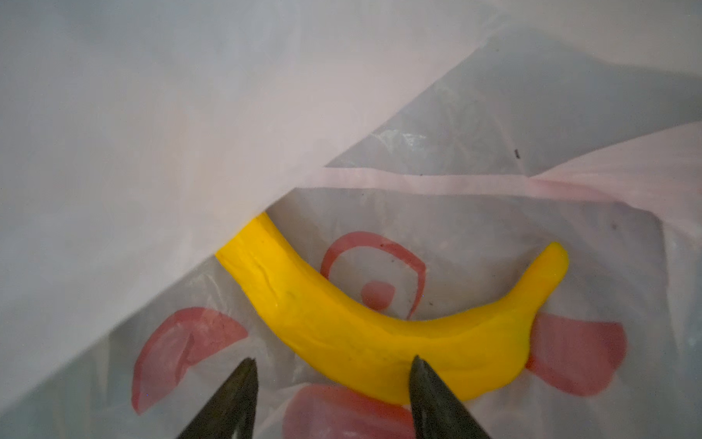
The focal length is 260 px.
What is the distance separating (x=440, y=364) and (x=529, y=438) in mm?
57

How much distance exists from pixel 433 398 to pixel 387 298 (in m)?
0.06

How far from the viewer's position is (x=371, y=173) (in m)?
0.14

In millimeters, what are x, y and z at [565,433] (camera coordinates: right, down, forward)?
(94, 88, 120)

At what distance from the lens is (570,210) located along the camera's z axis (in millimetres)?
133

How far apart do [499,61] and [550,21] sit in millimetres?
34

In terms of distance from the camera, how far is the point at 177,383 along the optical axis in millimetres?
123

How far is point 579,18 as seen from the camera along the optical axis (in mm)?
146

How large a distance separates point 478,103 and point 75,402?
25.1 cm

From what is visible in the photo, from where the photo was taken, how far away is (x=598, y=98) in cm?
14.0

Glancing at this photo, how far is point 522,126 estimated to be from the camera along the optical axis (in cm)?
13.8

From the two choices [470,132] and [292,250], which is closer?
[292,250]

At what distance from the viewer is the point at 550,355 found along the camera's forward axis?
0.12 meters

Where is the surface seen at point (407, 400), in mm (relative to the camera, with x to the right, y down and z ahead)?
(23, 69, 107)

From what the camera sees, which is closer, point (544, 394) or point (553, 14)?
point (544, 394)

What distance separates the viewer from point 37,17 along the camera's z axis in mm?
150
